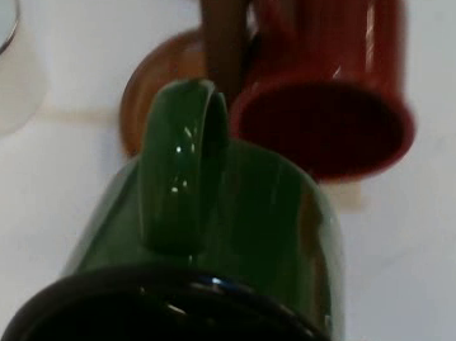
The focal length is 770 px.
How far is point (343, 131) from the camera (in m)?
0.453
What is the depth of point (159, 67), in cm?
51.8
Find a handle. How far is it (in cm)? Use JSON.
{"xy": [163, 185], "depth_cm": 14.7}
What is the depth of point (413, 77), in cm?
52.5
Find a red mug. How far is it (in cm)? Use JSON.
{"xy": [320, 102], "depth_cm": 45.2}
